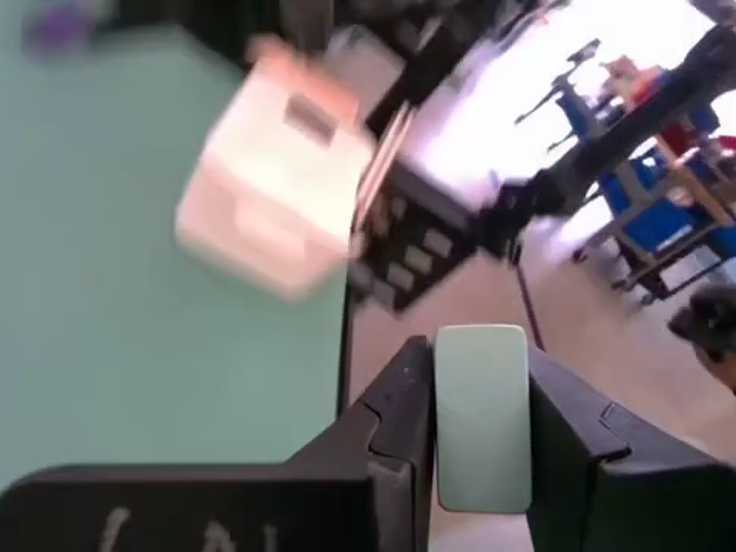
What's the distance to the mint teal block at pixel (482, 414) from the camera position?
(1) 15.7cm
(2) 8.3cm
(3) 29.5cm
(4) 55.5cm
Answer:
(2) 8.3cm
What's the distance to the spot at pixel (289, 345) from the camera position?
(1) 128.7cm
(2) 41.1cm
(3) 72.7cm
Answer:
(2) 41.1cm
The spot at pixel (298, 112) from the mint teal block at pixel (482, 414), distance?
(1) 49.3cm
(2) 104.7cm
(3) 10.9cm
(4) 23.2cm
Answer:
(1) 49.3cm
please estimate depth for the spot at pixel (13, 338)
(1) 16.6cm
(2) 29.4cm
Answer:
(2) 29.4cm
